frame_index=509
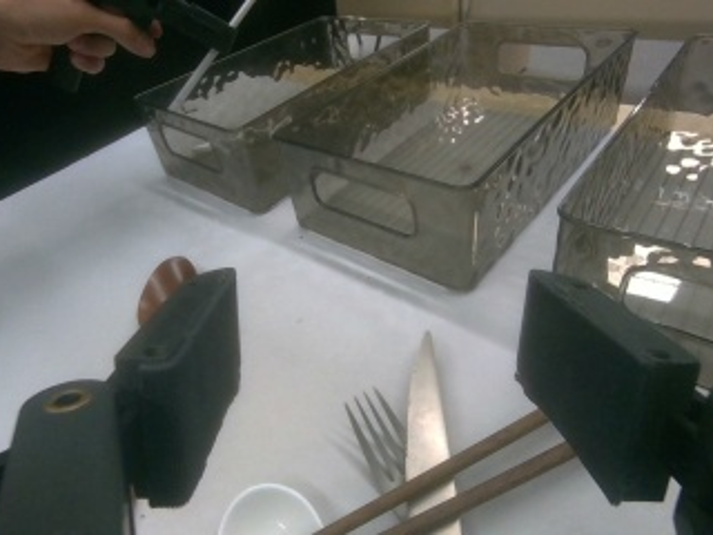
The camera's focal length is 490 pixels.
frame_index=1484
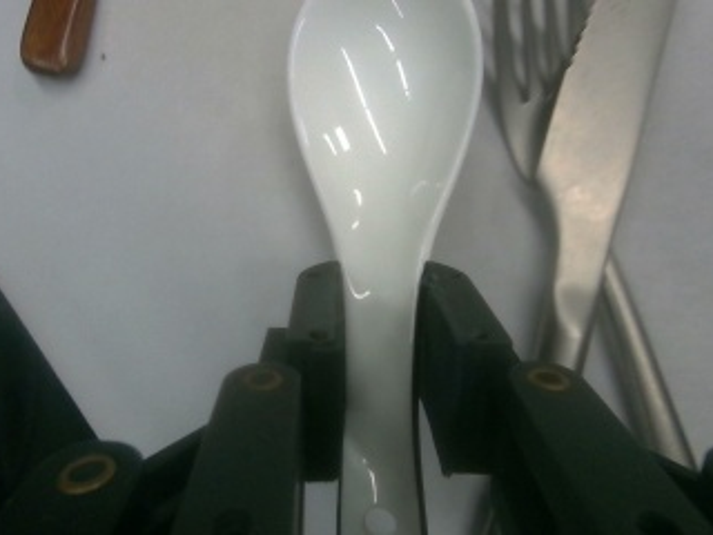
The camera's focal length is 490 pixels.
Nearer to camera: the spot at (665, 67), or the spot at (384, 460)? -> spot at (384, 460)
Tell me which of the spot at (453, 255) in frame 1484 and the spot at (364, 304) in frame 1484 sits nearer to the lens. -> spot at (364, 304) in frame 1484
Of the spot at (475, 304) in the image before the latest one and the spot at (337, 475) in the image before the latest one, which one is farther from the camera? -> spot at (475, 304) in the image before the latest one
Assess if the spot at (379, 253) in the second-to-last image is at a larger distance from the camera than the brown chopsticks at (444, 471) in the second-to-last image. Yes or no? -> yes
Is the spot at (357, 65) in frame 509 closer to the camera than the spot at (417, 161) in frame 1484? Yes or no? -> no
